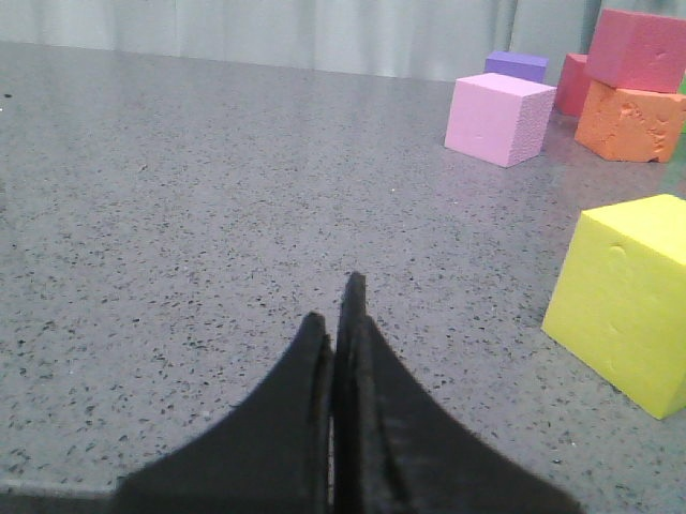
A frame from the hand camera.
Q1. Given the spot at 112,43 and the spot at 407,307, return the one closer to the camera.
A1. Of the two, the spot at 112,43 and the spot at 407,307, the one nearest the camera is the spot at 407,307.

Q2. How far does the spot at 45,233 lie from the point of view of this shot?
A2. From the lens, the spot at 45,233 is about 28.3 cm away.

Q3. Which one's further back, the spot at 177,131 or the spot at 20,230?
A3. Comparing how far the spot at 177,131 and the spot at 20,230 are from the camera, the farther is the spot at 177,131.

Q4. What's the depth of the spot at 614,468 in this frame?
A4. The distance from the camera to the spot at 614,468 is 18.0 cm.

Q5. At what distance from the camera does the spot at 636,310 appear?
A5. Along the camera's viewing axis, the spot at 636,310 is 20.2 cm out.

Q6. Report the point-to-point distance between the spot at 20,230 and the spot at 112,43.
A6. A straight line from the spot at 20,230 to the spot at 112,43 would be 52.0 cm long.

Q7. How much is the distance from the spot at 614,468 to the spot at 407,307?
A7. The spot at 614,468 and the spot at 407,307 sit about 10.4 cm from each other.

